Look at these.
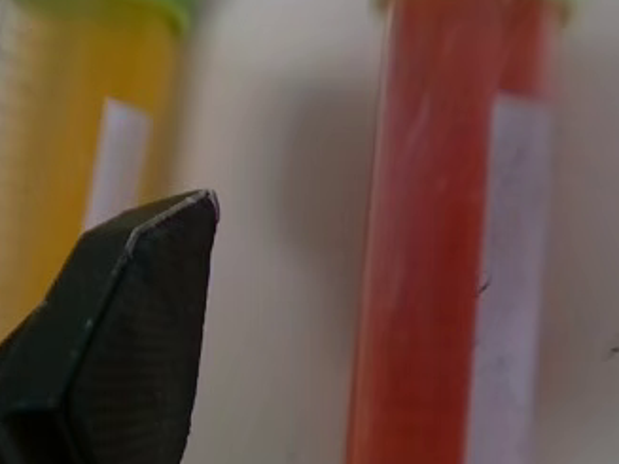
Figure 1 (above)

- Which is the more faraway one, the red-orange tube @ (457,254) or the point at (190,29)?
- The point at (190,29)
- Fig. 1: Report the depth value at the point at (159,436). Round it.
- 0.08 m
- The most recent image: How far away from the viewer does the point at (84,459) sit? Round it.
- 0.07 m
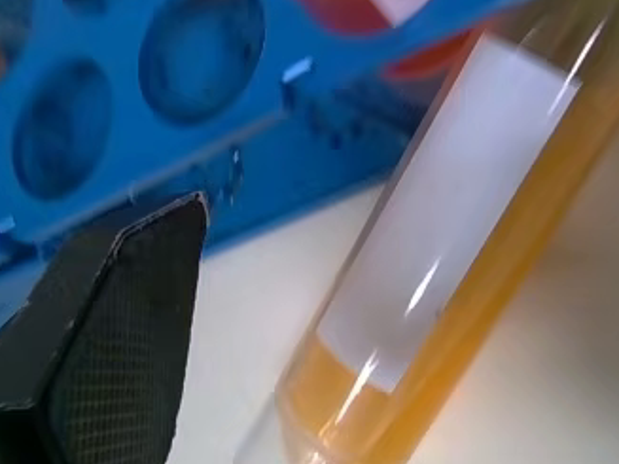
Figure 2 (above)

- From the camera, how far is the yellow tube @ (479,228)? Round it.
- 0.12 m
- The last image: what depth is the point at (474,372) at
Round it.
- 0.15 m
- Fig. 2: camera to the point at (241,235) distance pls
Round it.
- 0.19 m
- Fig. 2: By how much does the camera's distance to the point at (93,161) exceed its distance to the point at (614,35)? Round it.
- 0.03 m
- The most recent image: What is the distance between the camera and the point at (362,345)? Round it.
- 0.14 m
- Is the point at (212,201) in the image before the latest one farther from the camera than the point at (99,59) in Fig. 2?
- No
